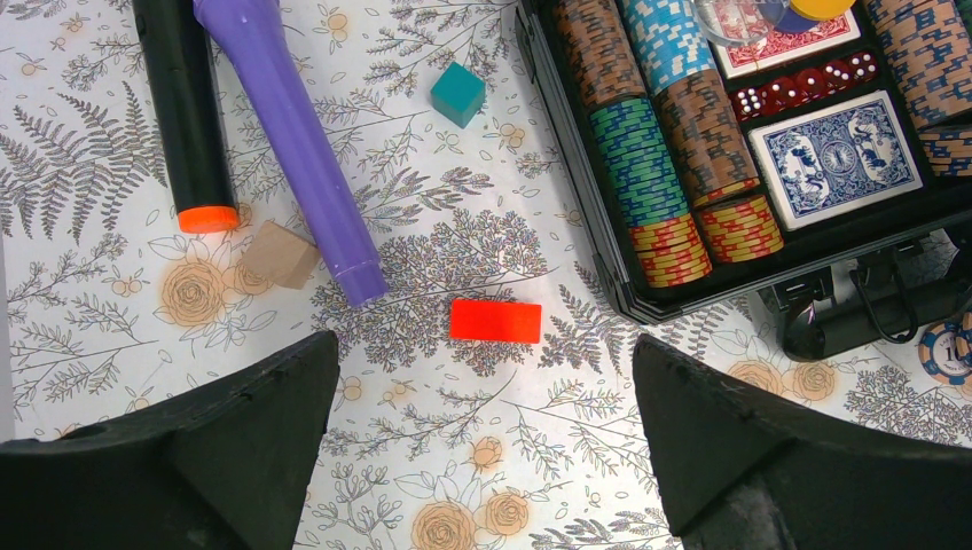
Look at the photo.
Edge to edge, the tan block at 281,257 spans 3.6 centimeters.
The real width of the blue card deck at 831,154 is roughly 6.4 centimeters.
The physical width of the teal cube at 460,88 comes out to 3.0 centimeters.
